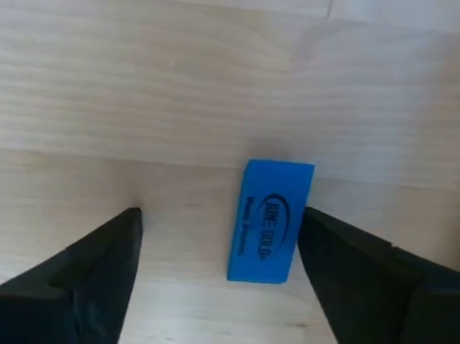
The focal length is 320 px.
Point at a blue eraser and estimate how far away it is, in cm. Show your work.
Pixel: (276, 180)
Opposite edges: (236, 216), (298, 227)
Size in pixels = √((298 - 236)² + (227 - 216)²) = 63 px
Physical size ≈ 2.0 cm
Depth = focal length × physical size / size in pixels = 320 × 2.0 / 63 = 10.2 cm
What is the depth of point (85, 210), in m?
0.10
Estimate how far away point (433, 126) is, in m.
0.10
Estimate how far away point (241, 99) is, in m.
0.09
